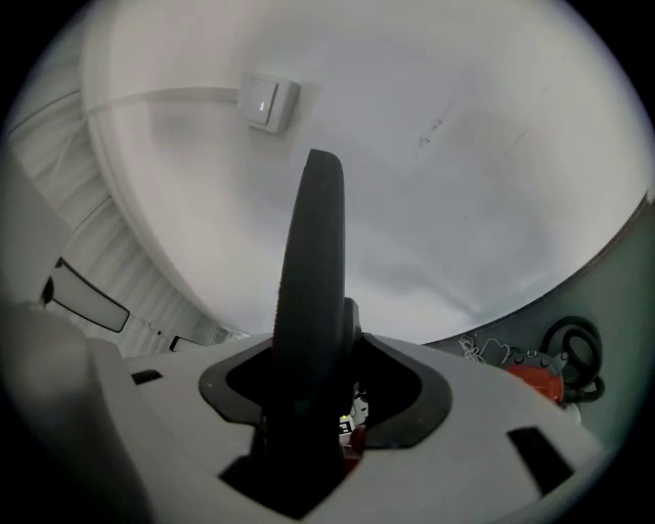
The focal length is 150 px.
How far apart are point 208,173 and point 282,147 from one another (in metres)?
0.255

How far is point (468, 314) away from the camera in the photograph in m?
0.576

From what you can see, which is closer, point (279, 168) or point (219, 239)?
point (279, 168)

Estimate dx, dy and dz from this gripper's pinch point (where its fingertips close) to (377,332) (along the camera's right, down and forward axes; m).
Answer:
(0.329, 0.419, 0.842)

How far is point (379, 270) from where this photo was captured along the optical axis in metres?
0.482

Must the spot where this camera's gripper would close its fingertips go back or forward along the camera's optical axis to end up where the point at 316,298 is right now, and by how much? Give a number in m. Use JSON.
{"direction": "back", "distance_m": 0.029}

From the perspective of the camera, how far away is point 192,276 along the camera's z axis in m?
1.073

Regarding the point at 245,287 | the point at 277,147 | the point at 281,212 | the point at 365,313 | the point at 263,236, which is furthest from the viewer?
the point at 245,287

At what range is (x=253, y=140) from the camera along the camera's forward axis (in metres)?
0.259

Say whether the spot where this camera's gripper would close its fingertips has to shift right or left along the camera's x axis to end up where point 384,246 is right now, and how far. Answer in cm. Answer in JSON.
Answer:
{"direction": "right", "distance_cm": 15.7}

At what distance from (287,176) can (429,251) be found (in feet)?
1.325

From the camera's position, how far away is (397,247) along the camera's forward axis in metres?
0.392

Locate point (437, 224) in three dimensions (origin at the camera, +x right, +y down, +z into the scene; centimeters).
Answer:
(25.3, -8.5, 31.2)

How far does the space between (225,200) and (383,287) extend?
601 mm

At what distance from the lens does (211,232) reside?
54.1 centimetres

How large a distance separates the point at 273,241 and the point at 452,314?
0.846 metres

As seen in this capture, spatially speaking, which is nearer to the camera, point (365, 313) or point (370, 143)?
point (370, 143)

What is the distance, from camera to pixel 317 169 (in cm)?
10.7

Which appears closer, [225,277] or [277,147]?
[277,147]

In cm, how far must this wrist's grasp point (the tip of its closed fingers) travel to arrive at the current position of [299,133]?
32.5

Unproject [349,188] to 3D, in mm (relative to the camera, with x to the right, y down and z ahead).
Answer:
(44, -153, 307)

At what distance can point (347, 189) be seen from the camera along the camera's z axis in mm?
310

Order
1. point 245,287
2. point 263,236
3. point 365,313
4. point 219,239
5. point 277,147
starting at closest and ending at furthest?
point 277,147, point 263,236, point 219,239, point 365,313, point 245,287

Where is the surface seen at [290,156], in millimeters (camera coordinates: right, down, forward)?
(-79, -215, 276)

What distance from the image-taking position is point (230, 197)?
386 mm

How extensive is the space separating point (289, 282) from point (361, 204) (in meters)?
0.300

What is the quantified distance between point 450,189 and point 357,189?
0.193m
